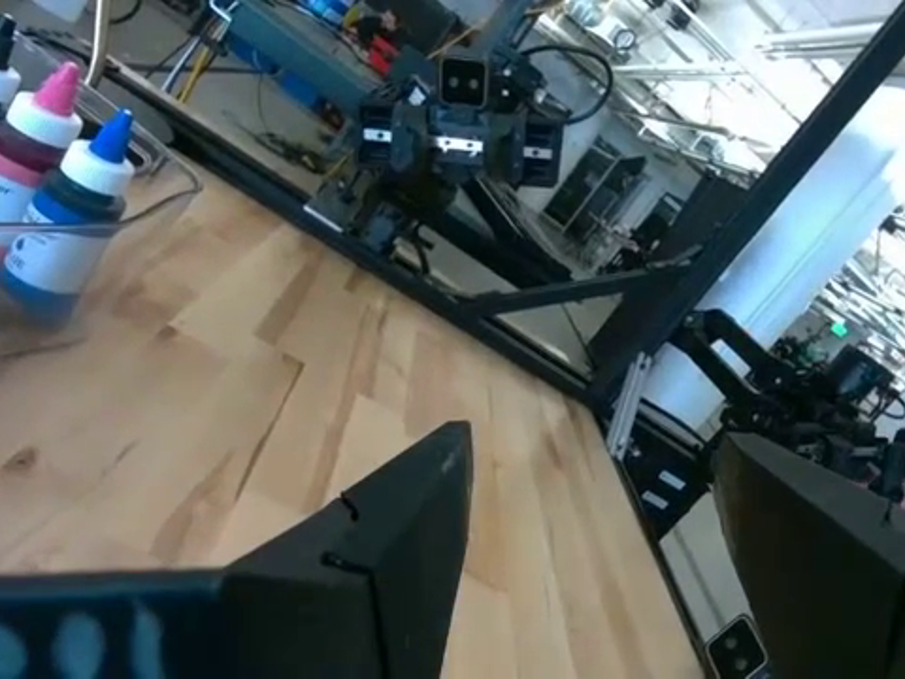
Does the TCP fall short of the food coloring bottle near <51, 261> after 30 cm along its heading? Format: JSON Answer: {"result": false}
Horizontally speaking, is the food coloring bottle near <51, 261> right of the tool tip? Format: JSON Answer: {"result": false}
